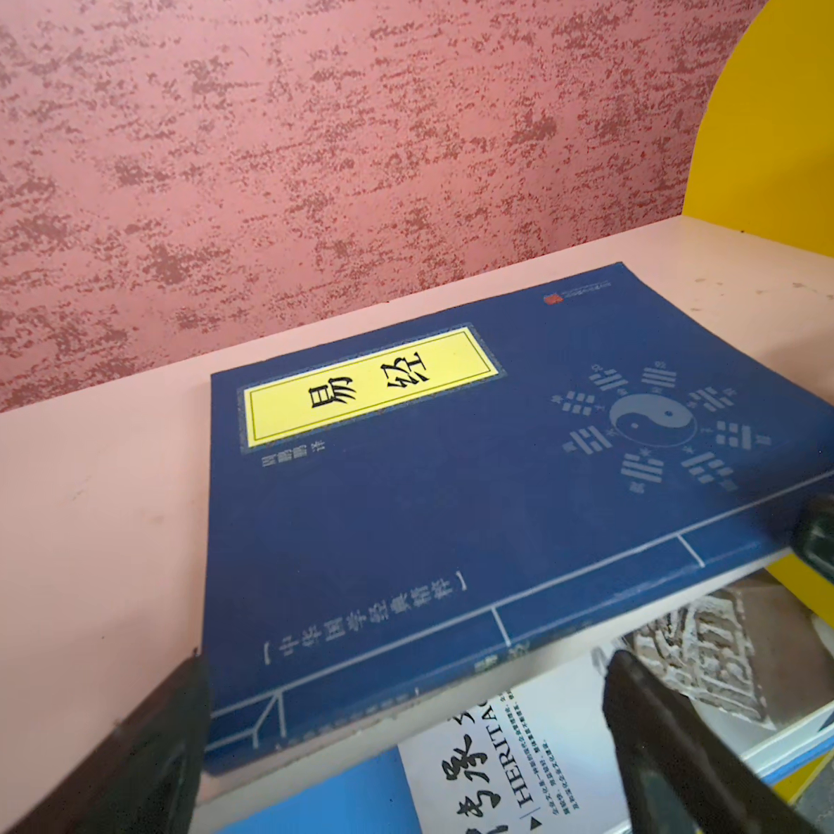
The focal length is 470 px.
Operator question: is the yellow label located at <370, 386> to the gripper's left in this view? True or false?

True

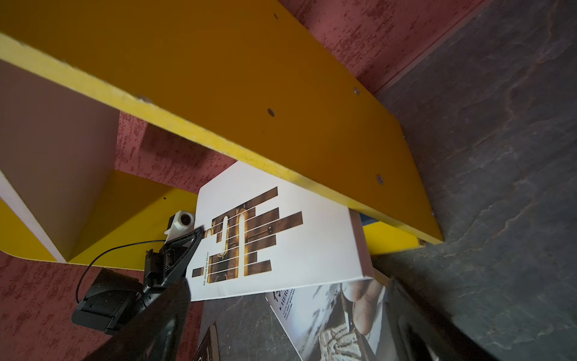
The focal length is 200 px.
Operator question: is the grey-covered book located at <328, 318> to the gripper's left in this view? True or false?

False

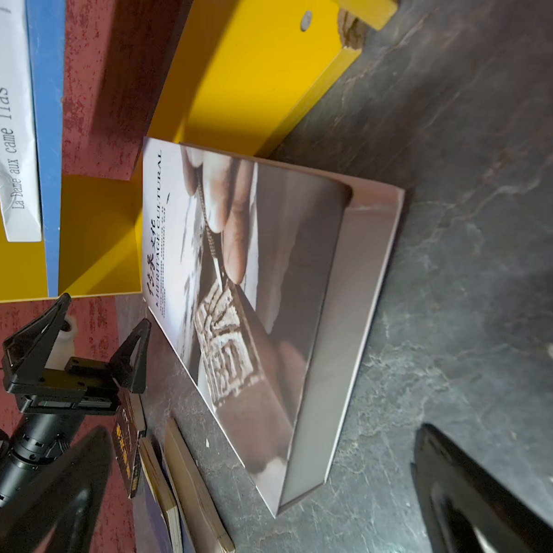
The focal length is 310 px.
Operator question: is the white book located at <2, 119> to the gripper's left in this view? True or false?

True

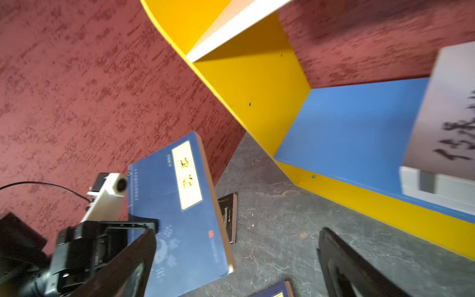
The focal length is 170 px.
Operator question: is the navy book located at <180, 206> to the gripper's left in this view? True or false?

True

